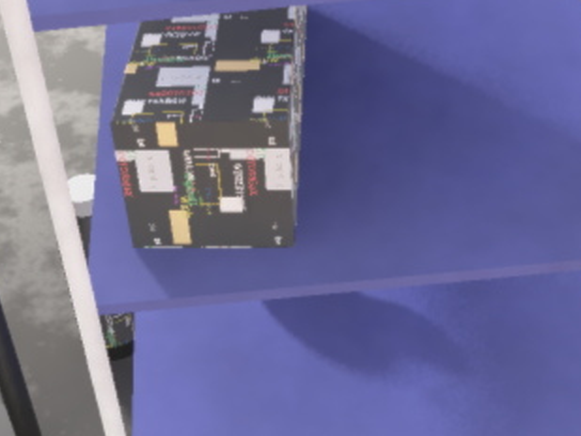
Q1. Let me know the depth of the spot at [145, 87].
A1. 42.4 cm

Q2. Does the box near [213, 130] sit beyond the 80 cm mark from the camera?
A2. no

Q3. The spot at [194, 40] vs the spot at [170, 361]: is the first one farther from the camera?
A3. no

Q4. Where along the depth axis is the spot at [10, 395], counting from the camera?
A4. 65.4 cm

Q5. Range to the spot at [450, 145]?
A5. 49.7 cm

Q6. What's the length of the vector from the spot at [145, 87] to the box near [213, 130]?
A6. 3.9 cm

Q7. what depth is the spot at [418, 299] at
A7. 60.9 cm

